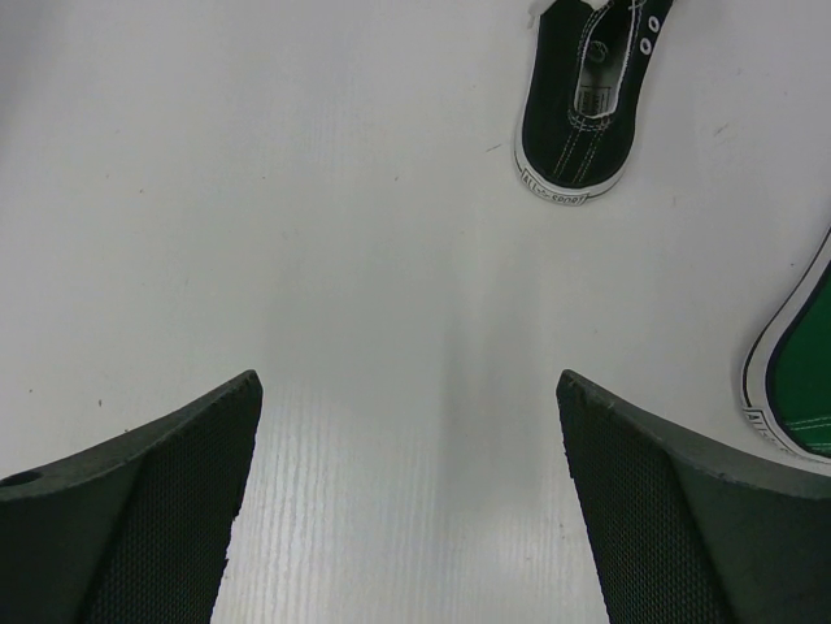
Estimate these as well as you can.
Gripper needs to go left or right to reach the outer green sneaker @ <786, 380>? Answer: right
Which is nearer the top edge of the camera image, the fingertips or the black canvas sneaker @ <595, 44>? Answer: the black canvas sneaker @ <595, 44>
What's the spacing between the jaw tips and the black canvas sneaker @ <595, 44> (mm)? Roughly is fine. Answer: 223 millimeters
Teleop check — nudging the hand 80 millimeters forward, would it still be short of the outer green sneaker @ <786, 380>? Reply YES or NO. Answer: NO
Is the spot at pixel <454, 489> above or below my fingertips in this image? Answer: below
